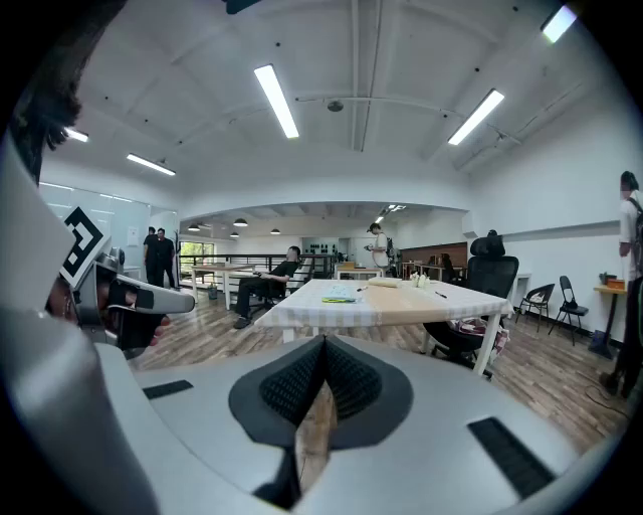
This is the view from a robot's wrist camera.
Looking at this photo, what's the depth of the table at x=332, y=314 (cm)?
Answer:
I'd estimate 62.4 centimetres.
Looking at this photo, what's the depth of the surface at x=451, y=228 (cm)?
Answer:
I'd estimate 357.7 centimetres.
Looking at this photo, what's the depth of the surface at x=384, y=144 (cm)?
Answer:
I'd estimate 286.4 centimetres.
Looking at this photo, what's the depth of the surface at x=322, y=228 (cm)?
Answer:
I'd estimate 595.5 centimetres.
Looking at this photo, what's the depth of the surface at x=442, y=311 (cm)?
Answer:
I'd estimate 57.3 centimetres.
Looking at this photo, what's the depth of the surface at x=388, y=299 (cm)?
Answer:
I'd estimate 76.6 centimetres.
